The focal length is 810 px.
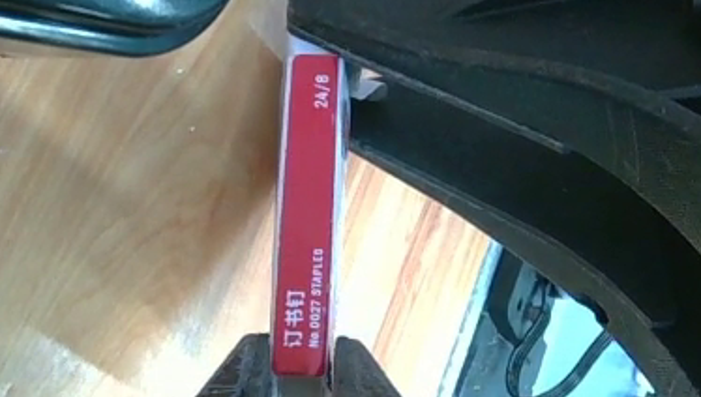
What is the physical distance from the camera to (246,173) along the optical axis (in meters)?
0.184

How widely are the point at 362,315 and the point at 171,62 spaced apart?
117mm

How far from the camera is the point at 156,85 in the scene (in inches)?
6.06

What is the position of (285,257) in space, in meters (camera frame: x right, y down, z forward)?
(-0.012, 0.011, 0.145)

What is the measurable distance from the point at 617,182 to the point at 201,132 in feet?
0.290

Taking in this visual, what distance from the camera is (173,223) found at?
164 mm

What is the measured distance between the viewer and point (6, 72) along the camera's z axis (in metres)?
0.124

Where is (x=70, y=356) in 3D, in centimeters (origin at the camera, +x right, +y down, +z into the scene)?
(-5.1, 2.9, 14.3)

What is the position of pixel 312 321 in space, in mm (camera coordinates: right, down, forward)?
(-7, 21, 140)

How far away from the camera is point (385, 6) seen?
0.164m

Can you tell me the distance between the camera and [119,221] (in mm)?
150

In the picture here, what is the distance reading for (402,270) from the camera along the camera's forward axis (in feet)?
0.876

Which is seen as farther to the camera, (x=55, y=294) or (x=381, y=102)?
(x=381, y=102)

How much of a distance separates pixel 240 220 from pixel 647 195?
8.9cm

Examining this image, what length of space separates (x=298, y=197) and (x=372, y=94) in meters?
0.055

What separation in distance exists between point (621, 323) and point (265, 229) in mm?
82

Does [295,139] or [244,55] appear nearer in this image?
[295,139]

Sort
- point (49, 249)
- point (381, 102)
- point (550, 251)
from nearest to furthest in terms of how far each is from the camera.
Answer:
point (49, 249) → point (550, 251) → point (381, 102)

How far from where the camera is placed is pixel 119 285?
5.99 inches

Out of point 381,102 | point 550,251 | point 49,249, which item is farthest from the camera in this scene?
point 381,102

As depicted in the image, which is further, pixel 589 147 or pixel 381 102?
pixel 381 102

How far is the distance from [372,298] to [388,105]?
0.253ft

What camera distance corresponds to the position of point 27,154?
0.426 ft
